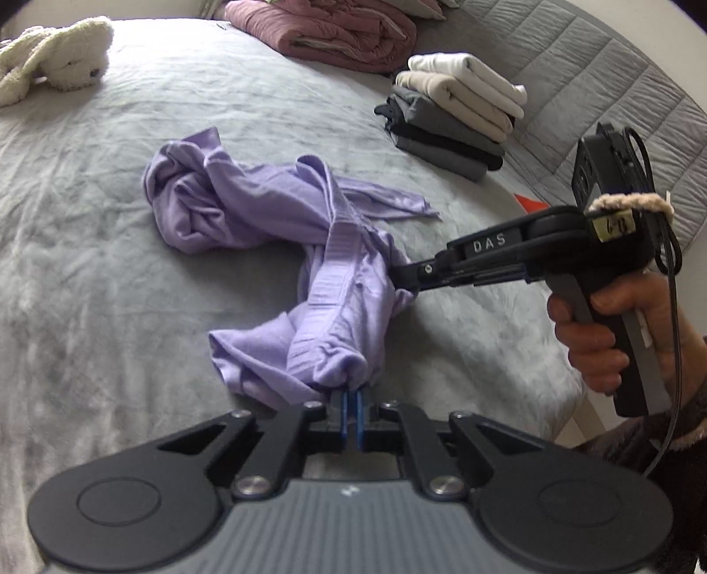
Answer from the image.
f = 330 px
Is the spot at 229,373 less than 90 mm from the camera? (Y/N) N
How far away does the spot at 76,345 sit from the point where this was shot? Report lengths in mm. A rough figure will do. approximately 133 mm
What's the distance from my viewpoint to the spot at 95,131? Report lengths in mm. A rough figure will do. approximately 238 mm
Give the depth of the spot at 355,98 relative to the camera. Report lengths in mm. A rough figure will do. approximately 615 mm
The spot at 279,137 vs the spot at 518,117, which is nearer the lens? the spot at 279,137
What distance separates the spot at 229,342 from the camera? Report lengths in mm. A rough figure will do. approximately 158 mm
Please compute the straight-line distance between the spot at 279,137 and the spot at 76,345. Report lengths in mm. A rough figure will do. approximately 332 mm
